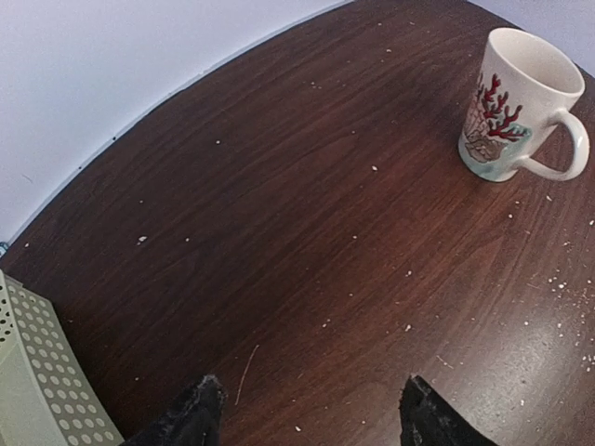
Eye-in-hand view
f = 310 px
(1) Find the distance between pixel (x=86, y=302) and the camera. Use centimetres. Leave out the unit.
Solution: 27
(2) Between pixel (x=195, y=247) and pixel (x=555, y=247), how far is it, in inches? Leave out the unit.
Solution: 14
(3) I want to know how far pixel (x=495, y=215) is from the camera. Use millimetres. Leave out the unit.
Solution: 275
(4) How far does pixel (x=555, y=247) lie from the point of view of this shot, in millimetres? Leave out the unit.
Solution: 254
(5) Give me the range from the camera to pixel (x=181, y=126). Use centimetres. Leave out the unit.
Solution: 36
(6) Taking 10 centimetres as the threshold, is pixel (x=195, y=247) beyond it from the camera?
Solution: yep
